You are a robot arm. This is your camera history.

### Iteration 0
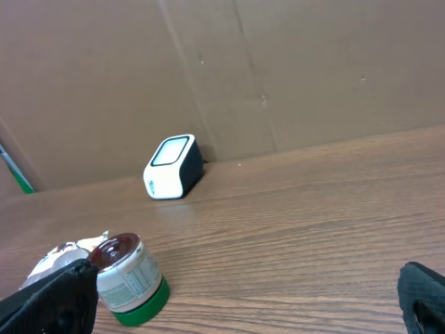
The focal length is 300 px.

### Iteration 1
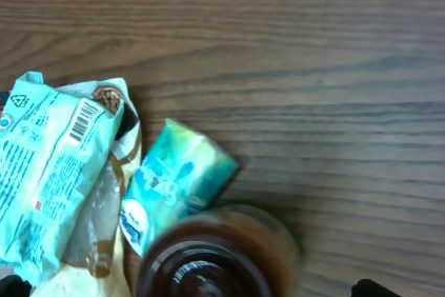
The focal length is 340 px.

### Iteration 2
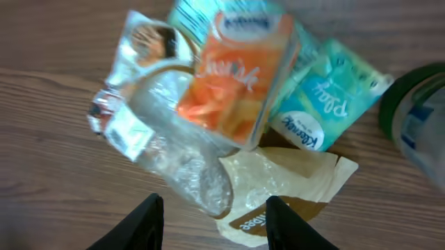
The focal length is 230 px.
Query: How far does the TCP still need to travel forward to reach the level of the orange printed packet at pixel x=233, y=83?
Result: 50mm
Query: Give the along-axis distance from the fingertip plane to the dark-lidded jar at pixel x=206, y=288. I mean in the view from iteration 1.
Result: 28mm
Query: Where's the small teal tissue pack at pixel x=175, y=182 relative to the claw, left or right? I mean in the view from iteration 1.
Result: Left
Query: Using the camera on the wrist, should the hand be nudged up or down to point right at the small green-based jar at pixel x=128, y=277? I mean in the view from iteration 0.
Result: Down
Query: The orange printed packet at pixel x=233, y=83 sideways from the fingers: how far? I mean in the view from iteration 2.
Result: Right 7mm
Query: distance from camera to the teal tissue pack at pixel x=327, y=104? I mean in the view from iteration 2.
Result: 155mm
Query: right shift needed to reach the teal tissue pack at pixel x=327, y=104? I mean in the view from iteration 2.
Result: Yes
